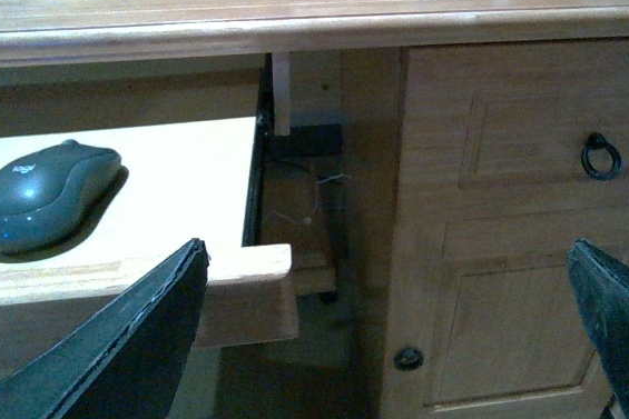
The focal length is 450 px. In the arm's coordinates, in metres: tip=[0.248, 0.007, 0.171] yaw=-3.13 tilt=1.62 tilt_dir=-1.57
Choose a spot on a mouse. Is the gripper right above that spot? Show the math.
Mouse: at (43, 193)
Spot straight below the gripper: (381, 310)
Offset right in the image ≈ -0.167 m
Offset up in the image ≈ 0.116 m
Image right, in the arm's axes = (cos(yaw), sin(yaw)) = (cos(-3.13), sin(-3.13)) = (-1.000, -0.012)
Image up, in the arm's axes = (-sin(yaw), cos(yaw)) = (0.012, -1.000)
Move = offset right · image right + offset up · image up = -0.167 · (-1.000, -0.012) + 0.116 · (0.012, -1.000) = (0.168, -0.114) m
New position = tip + move = (0.248, 0.007) + (0.168, -0.114) = (0.416, -0.107) m
Length of the move = √(0.168² + (-0.114)²) = 0.203 m
Lined up (within 0.02 m)? 0.203 ≥ 0.02, so no
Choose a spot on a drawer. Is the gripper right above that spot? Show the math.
Drawer: at (501, 118)
Spot straight below the gripper: (381, 310)
Offset right in the image ≈ 0.133 m
Offset up in the image ≈ 0.302 m
Image right, in the arm's axes = (cos(yaw), sin(yaw)) = (cos(-3.13), sin(-3.13)) = (-1.000, -0.012)
Image up, in the arm's axes = (-sin(yaw), cos(yaw)) = (0.012, -1.000)
Move = offset right · image right + offset up · image up = 0.133 · (-1.000, -0.012) + 0.302 · (0.012, -1.000) = (-0.129, -0.304) m
New position = tip + move = (0.248, 0.007) + (-0.129, -0.304) = (0.119, -0.297) m
Length of the move = √((-0.129)² + (-0.304)²) = 0.330 m
Lined up (within 0.02 m)? 0.330 ≥ 0.02, so no
